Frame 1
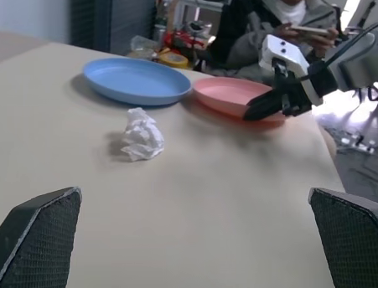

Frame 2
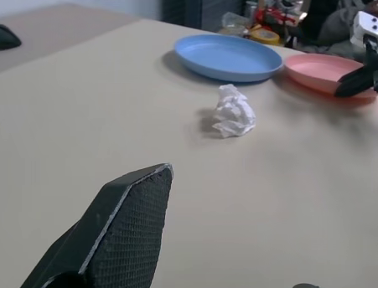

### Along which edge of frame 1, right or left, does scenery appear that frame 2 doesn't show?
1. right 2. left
1

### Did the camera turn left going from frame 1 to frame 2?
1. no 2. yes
2

